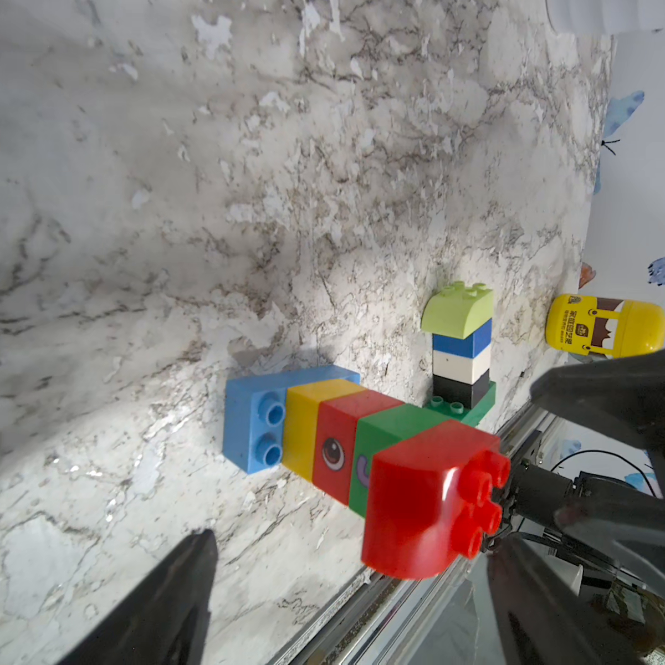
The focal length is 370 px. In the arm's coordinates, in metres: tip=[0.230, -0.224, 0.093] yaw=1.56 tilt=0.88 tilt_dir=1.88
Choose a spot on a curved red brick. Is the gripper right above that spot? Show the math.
Curved red brick: at (423, 500)
Where the gripper would land: (193, 443)
Gap right in the picture: about 0.020 m
Gap up in the picture: about 0.007 m, after correcting for the viewing angle (in raw pixels, the point is below the landing spot)
Picture right, in the arm's axes = (cos(yaw), sin(yaw)) = (cos(1.56), sin(1.56)) = (0.011, 1.000)
Picture up, in the arm's axes = (-sin(yaw), cos(yaw)) = (-1.000, 0.011)
Move = gap right * picture right + gap up * picture up = 0.020 * (0.011, 1.000) + 0.007 * (-1.000, 0.011) = (-0.007, 0.020) m
Goal = tip + move = (0.230, -0.224) + (-0.007, 0.020) = (0.223, -0.204) m
Distance to move = sqrt((-0.007)^2 + 0.020^2) = 0.021 m
Lined up (within 0.02 m)? 0.021 >= 0.02, so no
